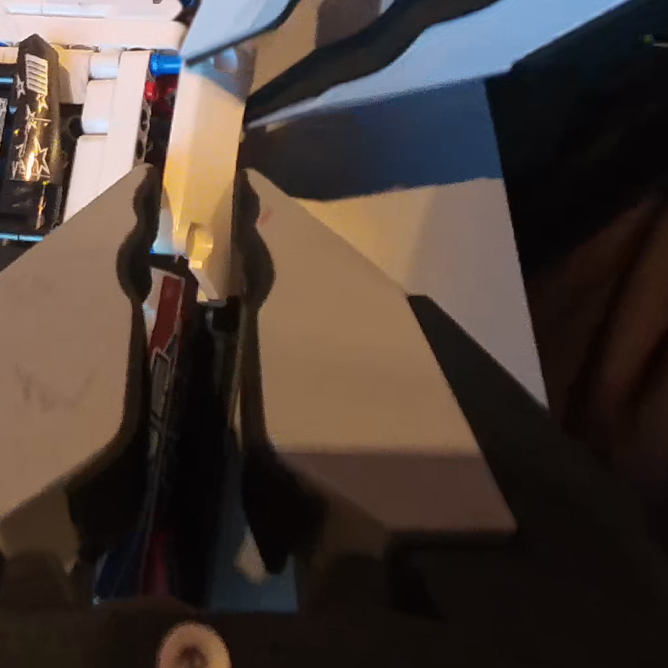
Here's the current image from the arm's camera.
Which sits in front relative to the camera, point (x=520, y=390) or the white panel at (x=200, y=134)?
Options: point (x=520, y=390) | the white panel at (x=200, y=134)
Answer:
point (x=520, y=390)
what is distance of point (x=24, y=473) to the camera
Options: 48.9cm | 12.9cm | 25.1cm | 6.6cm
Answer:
6.6cm
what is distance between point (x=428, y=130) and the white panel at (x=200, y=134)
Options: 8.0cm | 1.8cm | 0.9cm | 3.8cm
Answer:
8.0cm
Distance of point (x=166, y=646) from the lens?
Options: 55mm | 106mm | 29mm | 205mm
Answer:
55mm
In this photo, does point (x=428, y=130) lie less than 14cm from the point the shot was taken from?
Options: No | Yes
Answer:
No
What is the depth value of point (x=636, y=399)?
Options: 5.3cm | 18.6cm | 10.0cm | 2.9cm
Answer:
18.6cm
